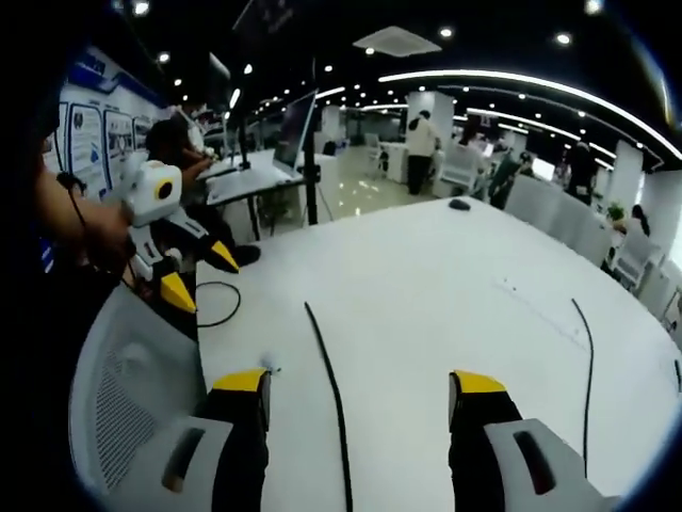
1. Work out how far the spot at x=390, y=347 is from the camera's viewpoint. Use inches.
Around 12.5 inches
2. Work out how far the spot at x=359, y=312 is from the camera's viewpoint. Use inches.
Around 14.9 inches
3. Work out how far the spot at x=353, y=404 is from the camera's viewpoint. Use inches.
Around 9.5 inches
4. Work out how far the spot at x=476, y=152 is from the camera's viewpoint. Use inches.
Around 90.8 inches
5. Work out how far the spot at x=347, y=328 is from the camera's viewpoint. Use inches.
Around 13.7 inches
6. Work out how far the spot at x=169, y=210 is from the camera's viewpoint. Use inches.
Around 8.5 inches
